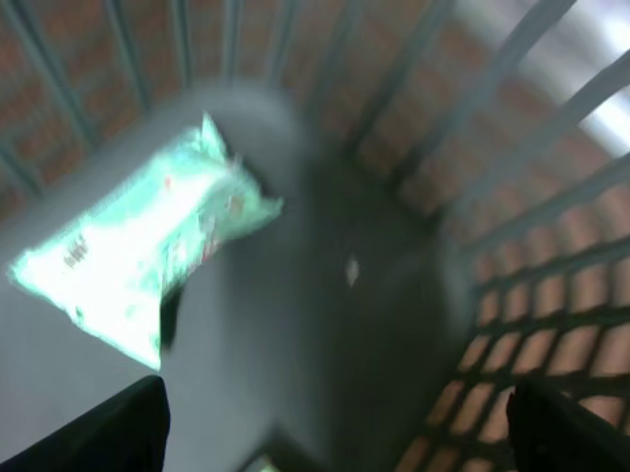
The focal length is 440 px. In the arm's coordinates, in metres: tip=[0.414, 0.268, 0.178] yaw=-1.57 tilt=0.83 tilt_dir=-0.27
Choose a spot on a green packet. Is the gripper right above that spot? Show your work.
Green packet: pixel (188, 204)
Where the gripper would land: (250, 400)
Offset right in the picture ~ -0.042 m
Offset up in the picture ~ 0.097 m
Picture right, in the arm's axes = (cos(yaw), sin(yaw)) = (cos(-1.57), sin(-1.57)) = (0.001, -1.000)
Picture up, in the arm's axes = (-sin(yaw), cos(yaw)) = (1.000, 0.001)
Move = offset right * picture right + offset up * picture up = -0.042 * (0.001, -1.000) + 0.097 * (1.000, 0.001) = (0.097, 0.042) m
New position = tip + move = (0.414, 0.268) + (0.097, 0.042) = (0.511, 0.310) m
Distance to move = sqrt(0.097**2 + 0.042**2) = 0.106 m
Lined up (within 0.02 m)? 0.106 >= 0.02, so no
